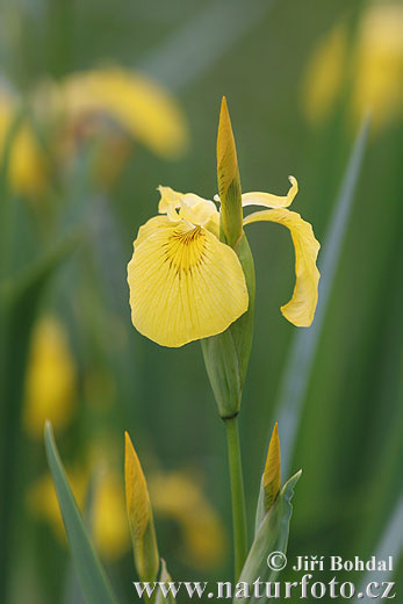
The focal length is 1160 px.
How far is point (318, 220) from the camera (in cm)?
89.3
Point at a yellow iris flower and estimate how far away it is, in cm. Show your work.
Pixel: (209, 267)
Edges: (130, 288), (316, 242)
Apparent size = sqrt((316 - 130)^2 + (288 - 242)^2) = 192 px
Real size: about 7.6 cm
Distance from the camera = focal length * real size / apparent size = 1160 * 7.6 / 192 = 45.9 cm
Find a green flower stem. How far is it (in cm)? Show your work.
Pixel: (237, 495)
Edges: (232, 417), (238, 577)
Apparent size = sqrt((238 - 232)^2 + (577 - 417)^2) = 160 px
Real size: about 6.5 cm
Distance from the camera = focal length * real size / apparent size = 1160 * 6.5 / 160 = 47.1 cm
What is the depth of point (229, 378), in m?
0.480
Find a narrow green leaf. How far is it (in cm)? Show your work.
Pixel: (325, 283)
Edges: (283, 468), (367, 116)
Apparent size = sqrt((367 - 283)^2 + (468 - 116)^2) = 362 px
Real size: about 20.0 cm
Distance from the camera = focal length * real size / apparent size = 1160 * 20.0 / 362 = 64.1 cm
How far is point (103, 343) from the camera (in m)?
0.944
